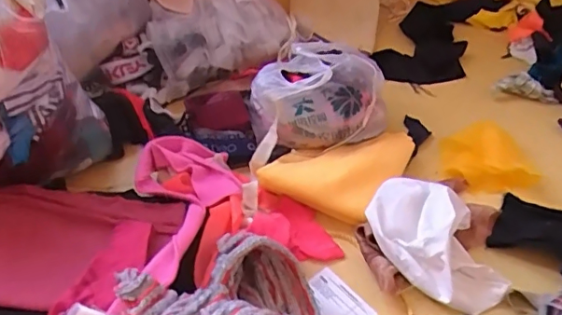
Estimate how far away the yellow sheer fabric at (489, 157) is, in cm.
85.3
